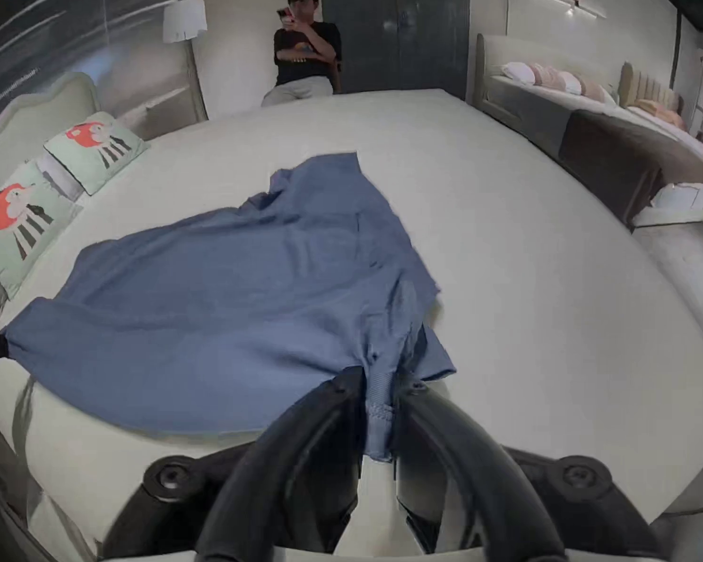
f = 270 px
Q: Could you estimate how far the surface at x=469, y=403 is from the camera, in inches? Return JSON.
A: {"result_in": 7.2}
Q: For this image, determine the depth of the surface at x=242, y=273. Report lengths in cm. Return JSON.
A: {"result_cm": 28.9}
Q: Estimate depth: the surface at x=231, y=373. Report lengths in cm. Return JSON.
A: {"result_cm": 20.6}
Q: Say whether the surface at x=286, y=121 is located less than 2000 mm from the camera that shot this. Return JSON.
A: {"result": true}
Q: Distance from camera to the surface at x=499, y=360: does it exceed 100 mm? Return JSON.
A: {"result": true}
